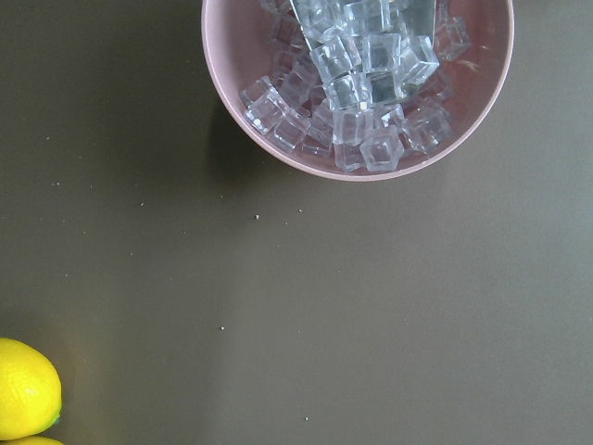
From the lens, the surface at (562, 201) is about 14.6 inches away.
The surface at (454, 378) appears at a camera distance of 14.6 inches.
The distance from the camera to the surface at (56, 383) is 13.4 inches.
